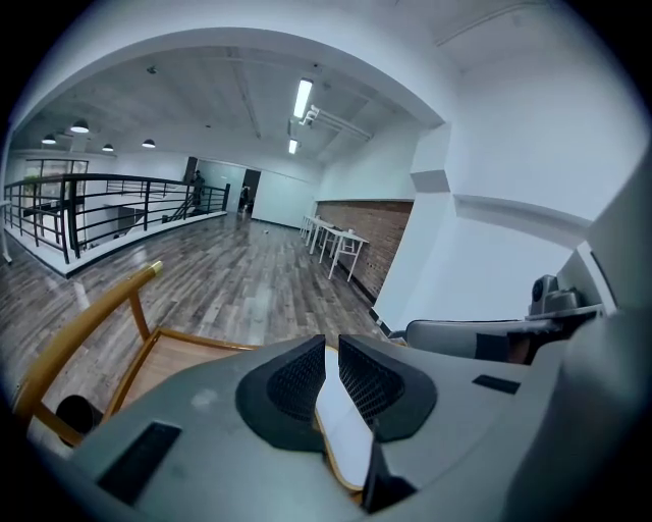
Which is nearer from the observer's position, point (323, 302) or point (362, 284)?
point (323, 302)

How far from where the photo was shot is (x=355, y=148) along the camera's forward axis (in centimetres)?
326.3

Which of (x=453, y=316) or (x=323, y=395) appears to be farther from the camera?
(x=453, y=316)

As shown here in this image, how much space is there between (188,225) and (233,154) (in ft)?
9.011

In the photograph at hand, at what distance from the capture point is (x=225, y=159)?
3.822 m

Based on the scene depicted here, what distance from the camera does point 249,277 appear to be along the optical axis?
1.787 meters

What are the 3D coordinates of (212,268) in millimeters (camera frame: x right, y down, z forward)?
(-1483, 99, 1680)

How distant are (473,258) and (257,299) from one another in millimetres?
1987

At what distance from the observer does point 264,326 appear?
1154 mm

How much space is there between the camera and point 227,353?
0.811 ft

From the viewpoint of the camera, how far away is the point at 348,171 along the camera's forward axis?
3355 mm

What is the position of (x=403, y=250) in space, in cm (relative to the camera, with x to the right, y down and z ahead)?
(75.7, -10.8, 149.6)

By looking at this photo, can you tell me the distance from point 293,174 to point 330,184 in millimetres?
1469

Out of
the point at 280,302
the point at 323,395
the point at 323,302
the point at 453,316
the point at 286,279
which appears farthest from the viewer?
the point at 286,279

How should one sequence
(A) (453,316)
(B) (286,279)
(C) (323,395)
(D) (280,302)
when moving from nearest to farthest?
(C) (323,395), (A) (453,316), (D) (280,302), (B) (286,279)

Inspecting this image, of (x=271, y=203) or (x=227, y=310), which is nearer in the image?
(x=227, y=310)

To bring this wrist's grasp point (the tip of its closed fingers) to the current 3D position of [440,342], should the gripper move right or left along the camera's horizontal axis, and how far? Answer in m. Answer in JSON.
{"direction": "right", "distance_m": 0.072}

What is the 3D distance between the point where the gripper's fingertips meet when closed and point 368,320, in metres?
1.717

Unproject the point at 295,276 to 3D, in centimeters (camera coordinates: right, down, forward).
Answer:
(-49.4, 23.3, 221.5)

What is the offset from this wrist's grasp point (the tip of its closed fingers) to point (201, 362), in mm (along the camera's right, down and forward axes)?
(-245, 134, 94)

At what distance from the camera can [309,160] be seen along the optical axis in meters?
4.860

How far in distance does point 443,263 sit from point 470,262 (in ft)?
0.819

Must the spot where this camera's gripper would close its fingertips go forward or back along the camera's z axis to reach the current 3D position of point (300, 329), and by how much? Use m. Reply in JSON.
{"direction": "forward", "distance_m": 1.137}

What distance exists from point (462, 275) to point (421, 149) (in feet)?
4.020

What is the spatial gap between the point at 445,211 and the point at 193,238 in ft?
12.334

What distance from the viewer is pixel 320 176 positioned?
5229 millimetres

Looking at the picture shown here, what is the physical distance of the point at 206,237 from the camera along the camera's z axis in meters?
2.602
